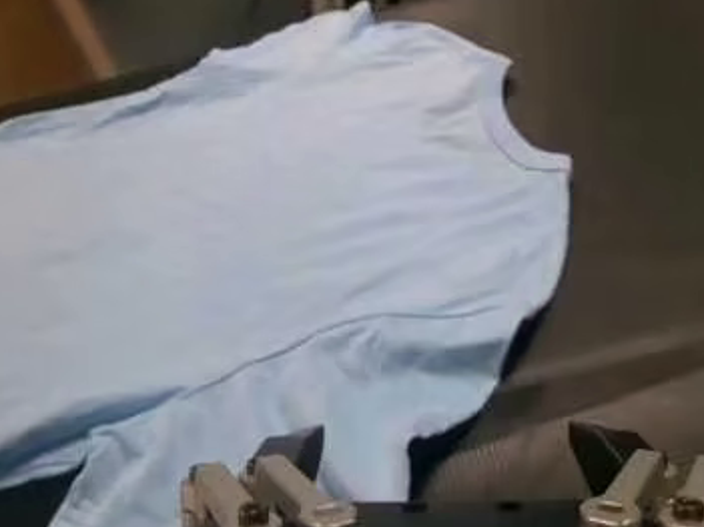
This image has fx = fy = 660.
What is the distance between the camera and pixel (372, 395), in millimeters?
288 mm
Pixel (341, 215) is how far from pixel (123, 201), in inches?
6.7 in
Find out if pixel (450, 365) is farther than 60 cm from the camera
No
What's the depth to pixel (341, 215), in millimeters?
409 mm
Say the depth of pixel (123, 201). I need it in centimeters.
48.0 cm
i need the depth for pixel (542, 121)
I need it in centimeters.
44.4 cm
